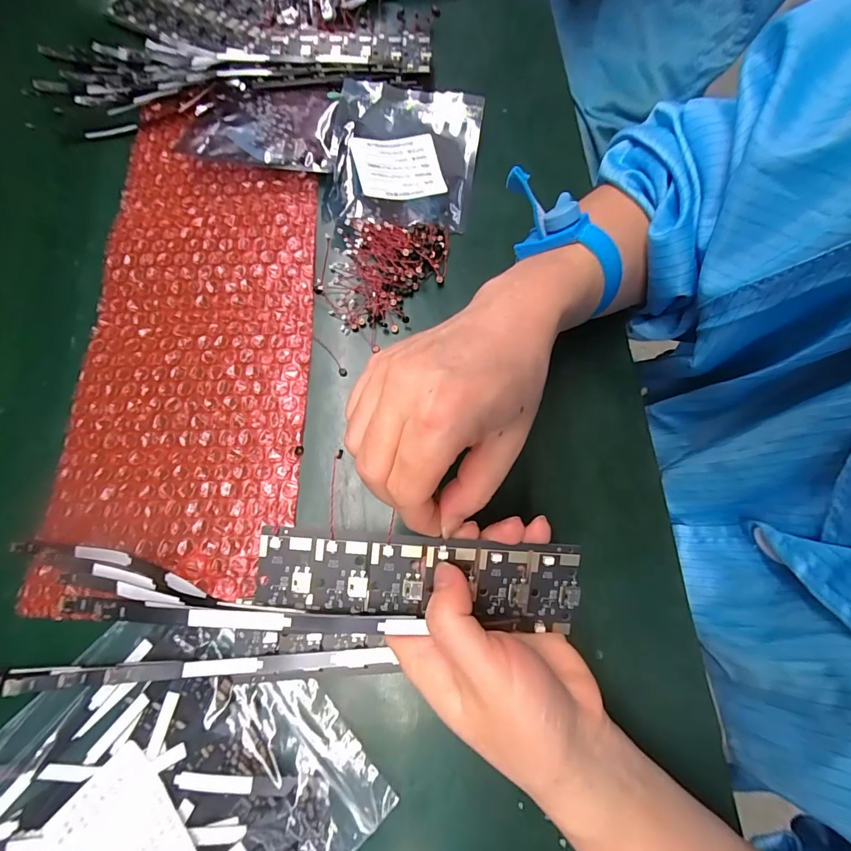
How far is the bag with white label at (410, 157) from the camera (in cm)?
27.0
